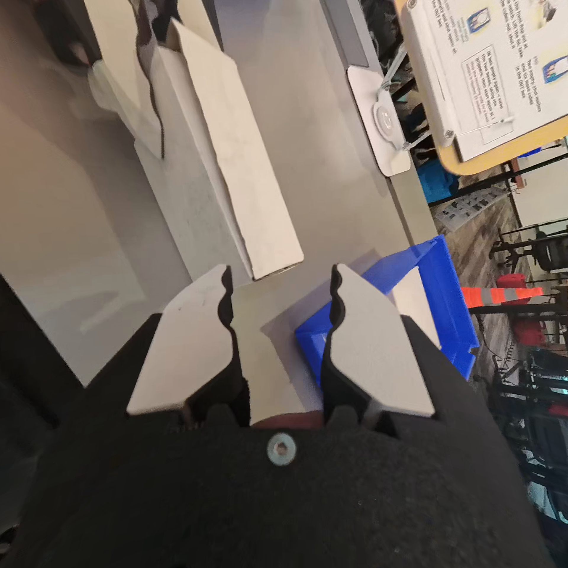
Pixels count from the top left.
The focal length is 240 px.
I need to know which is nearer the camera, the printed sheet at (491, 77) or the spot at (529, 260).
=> The printed sheet at (491, 77).
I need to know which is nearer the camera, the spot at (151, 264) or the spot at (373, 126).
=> The spot at (151, 264).
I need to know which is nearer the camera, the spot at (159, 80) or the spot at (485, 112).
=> The spot at (159, 80).
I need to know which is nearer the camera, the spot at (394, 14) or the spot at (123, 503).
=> The spot at (123, 503).
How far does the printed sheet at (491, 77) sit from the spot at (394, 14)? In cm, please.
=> 283.7 cm.
